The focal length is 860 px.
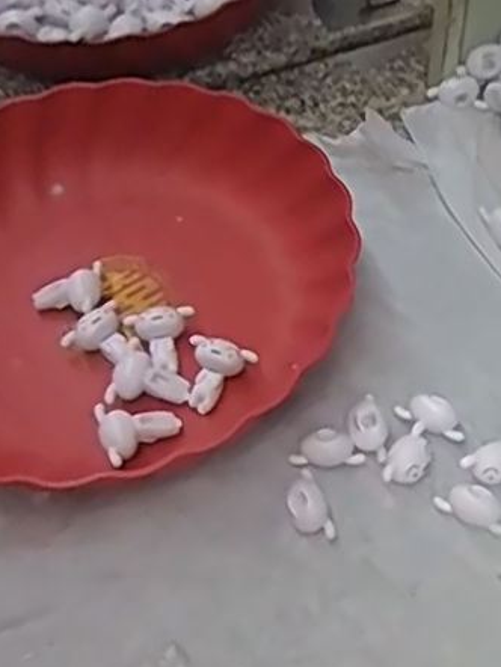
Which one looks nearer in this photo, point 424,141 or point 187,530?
point 187,530

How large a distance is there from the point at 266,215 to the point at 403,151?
0.087 m

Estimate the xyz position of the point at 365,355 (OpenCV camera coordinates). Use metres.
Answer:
(0.058, 0.011, 0.429)

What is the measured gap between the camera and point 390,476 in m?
0.384

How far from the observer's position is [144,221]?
1.677 ft

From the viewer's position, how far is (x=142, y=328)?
17.20 inches

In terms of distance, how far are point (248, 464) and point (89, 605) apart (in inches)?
3.61

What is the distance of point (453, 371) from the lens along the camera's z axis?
16.68 inches

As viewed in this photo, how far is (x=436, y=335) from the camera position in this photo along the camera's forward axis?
0.438 meters

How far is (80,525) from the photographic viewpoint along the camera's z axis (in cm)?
38.5

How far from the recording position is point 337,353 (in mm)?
427

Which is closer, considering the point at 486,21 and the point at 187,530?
the point at 187,530

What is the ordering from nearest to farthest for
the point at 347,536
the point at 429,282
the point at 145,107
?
the point at 347,536
the point at 429,282
the point at 145,107

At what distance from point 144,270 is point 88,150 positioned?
0.292ft

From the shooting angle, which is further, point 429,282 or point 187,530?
point 429,282

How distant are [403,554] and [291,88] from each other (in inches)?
12.87

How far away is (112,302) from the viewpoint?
0.454 meters

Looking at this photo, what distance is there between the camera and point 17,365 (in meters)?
0.453

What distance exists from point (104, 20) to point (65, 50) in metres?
0.029

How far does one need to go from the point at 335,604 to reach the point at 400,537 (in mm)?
43

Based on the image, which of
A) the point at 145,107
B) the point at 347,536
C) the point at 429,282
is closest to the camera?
the point at 347,536

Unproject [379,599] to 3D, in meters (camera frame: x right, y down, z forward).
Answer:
(0.055, 0.114, 0.361)

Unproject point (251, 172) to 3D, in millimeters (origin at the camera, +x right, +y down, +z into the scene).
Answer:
(1, -92, 500)
